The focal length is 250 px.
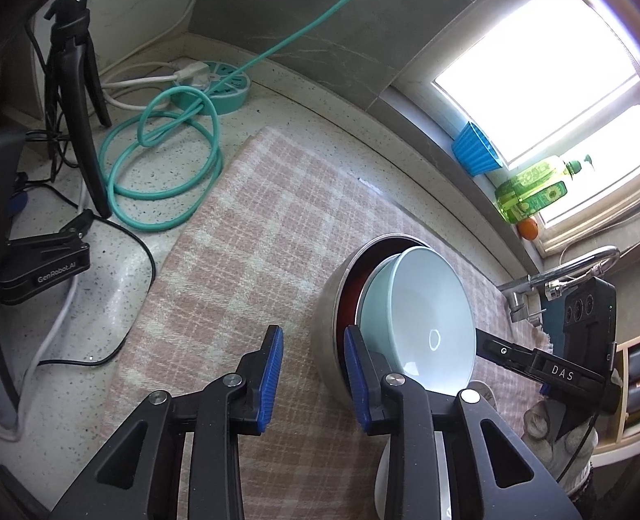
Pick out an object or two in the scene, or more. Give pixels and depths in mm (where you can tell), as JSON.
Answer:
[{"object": "ribbed blue cup", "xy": [476, 150], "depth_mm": 365}, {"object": "chrome tap", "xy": [564, 269]}, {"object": "coiled teal cable", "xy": [163, 175]}, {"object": "small orange fruit", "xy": [528, 228], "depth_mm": 476}, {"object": "speckled stone counter", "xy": [126, 281], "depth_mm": 165}, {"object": "pale green bowl", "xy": [376, 290], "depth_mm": 138}]

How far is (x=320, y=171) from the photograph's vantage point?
10.79 inches

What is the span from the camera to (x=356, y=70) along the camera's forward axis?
0.30 meters

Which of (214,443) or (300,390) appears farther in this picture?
(300,390)

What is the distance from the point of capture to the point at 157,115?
0.733ft

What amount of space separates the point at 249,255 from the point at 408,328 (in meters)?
0.13

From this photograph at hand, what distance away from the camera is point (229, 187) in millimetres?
201

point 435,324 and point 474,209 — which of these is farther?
point 474,209

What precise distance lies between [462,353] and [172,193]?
286 mm

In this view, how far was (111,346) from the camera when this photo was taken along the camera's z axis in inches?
5.52

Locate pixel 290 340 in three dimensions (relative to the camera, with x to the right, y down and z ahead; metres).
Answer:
(-0.023, 0.063, 0.191)

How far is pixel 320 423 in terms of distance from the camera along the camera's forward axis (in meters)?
0.18

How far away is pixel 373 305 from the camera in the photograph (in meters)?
0.13

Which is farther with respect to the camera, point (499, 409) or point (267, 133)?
point (499, 409)

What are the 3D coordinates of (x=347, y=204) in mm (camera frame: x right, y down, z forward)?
(31, -62, 275)

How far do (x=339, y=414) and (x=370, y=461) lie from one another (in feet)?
0.22

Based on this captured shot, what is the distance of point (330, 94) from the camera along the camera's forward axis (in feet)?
1.11

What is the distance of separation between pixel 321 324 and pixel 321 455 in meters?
0.13
